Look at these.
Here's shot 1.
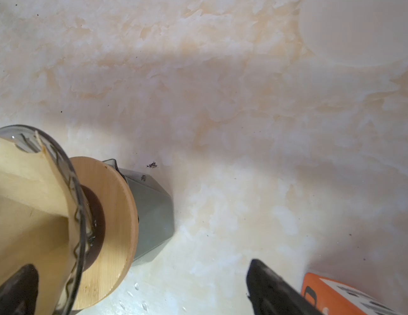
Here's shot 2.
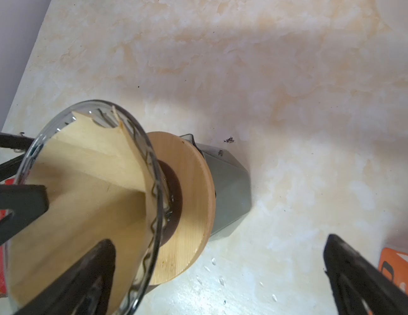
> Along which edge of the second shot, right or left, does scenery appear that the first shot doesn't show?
left
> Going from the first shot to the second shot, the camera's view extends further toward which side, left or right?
left
